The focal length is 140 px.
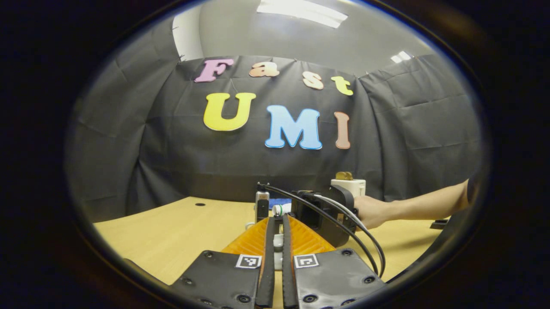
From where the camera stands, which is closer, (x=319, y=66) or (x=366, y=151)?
(x=366, y=151)

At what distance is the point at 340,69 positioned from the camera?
1.109 m

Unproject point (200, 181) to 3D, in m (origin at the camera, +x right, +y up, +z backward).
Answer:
(-0.470, -0.167, -0.759)

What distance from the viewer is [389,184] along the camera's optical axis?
0.725m

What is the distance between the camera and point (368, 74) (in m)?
0.973

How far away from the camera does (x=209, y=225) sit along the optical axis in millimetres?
394

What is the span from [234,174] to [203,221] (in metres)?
0.408

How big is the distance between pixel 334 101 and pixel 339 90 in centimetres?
19.9

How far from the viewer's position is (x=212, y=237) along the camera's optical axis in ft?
0.998

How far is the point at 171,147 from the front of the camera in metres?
0.717

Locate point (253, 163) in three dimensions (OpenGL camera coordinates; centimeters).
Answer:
(-12.9, -3.6, -80.8)

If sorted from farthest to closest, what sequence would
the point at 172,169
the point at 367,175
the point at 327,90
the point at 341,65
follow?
1. the point at 341,65
2. the point at 327,90
3. the point at 367,175
4. the point at 172,169

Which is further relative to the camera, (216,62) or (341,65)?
(341,65)

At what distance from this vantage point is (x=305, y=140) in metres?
0.857

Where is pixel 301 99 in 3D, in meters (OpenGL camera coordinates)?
(0.196, 0.493, -0.919)

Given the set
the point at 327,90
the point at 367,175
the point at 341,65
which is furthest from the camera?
the point at 341,65

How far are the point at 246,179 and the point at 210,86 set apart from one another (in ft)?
2.747

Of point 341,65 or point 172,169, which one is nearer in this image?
point 172,169

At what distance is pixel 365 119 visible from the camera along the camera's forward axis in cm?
95.2

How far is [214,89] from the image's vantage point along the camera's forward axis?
844 millimetres

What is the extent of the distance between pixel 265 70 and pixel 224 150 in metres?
0.850

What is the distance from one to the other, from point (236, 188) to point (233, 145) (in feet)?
0.986

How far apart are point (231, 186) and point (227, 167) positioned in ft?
0.437
